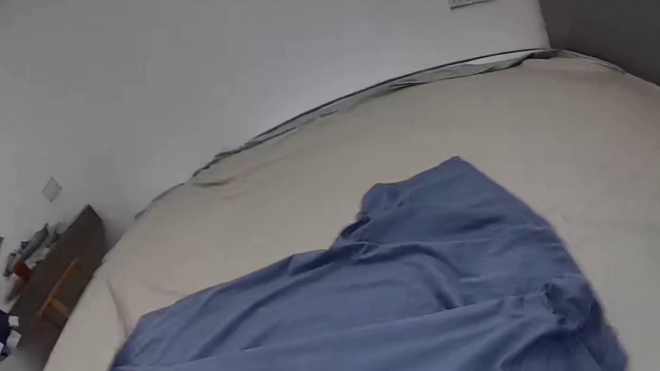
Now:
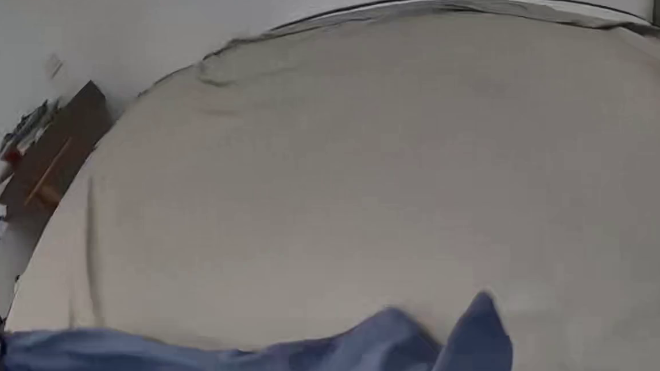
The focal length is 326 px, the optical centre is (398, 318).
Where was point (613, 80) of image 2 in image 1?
[531, 95]
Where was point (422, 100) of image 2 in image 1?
[398, 145]
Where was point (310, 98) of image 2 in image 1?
[309, 168]
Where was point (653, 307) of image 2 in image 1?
[608, 194]
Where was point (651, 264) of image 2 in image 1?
[595, 176]
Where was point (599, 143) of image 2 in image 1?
[532, 130]
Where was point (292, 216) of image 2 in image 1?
[325, 230]
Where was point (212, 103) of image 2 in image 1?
[219, 195]
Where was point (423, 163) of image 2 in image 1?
[414, 175]
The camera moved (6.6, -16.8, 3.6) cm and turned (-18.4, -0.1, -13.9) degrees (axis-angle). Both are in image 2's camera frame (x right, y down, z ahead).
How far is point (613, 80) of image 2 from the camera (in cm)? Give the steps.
In image 1: (531, 95)
Lens distortion: too large to triangulate
Depth: about 36.2 cm
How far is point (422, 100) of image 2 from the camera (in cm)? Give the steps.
In image 1: (398, 145)
Lens distortion: too large to triangulate
Depth: about 39.8 cm
